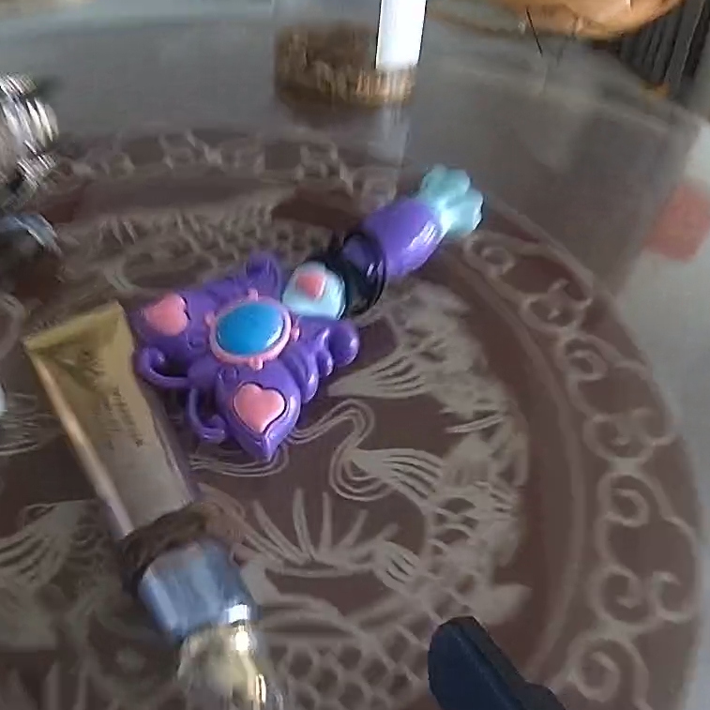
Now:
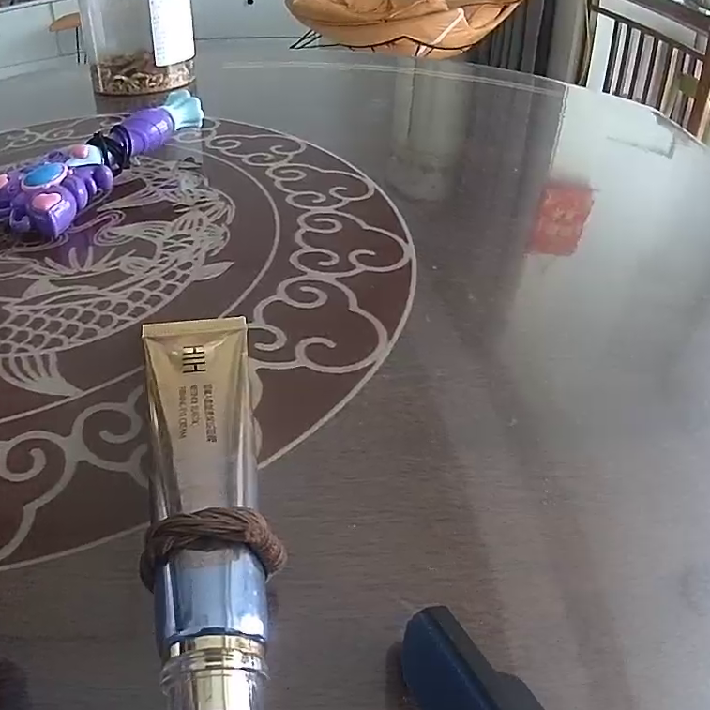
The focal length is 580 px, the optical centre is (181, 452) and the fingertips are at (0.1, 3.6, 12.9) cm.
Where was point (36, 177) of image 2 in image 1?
[236, 331]
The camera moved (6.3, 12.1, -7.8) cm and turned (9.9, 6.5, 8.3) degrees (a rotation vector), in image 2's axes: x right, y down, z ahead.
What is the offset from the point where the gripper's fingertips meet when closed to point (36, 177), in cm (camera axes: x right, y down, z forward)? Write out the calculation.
Match in image 1: (236, 331)
Lens distortion: too large to triangulate
Depth ~ 23.8 cm
Right of the camera ~ -6.7 cm
Down from the camera ~ -12.6 cm
Offset = (right, down, depth) - fingertips = (-6.7, -12.6, 23.8) - (0.1, 3.6, 12.9) = (-6.8, -16.2, 10.9) cm
Between the fingers? no
